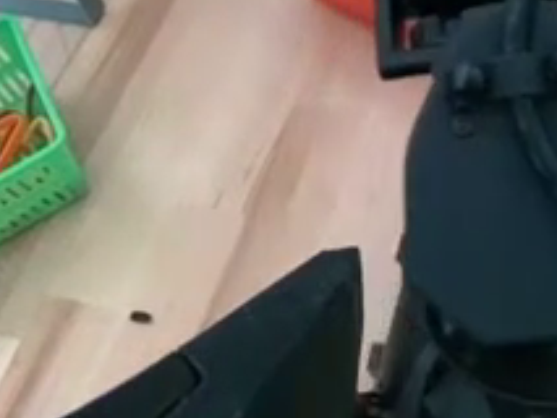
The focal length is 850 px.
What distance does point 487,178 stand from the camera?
0.181 meters

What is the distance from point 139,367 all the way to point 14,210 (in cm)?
11.4

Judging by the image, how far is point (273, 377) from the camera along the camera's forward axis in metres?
0.074

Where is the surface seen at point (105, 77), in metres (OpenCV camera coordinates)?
(-0.103, -0.083, 0.550)

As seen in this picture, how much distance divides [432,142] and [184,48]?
37.9 cm

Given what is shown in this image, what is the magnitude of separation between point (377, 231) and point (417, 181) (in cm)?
25.7

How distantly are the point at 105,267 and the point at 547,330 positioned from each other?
0.338 m

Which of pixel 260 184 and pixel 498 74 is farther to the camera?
pixel 260 184

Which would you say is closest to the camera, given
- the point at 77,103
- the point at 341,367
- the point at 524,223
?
the point at 341,367

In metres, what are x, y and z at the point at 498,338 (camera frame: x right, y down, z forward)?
(0.048, 0.028, 0.181)

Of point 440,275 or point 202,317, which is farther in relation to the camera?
point 202,317

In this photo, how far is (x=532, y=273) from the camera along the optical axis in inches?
7.04

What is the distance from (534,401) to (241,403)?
0.162 metres

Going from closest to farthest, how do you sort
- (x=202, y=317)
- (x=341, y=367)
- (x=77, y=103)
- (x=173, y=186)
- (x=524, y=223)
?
(x=341, y=367)
(x=524, y=223)
(x=202, y=317)
(x=173, y=186)
(x=77, y=103)

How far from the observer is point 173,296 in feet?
1.512

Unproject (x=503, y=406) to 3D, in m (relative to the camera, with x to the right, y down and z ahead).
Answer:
(0.057, 0.050, 0.213)

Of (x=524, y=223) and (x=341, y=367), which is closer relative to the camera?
(x=341, y=367)

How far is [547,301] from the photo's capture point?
0.584ft

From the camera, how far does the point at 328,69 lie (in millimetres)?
501

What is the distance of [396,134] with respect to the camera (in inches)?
18.28

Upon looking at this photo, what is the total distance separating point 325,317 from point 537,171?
106mm

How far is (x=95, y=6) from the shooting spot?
57.0 centimetres

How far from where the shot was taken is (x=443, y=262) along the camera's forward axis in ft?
0.603
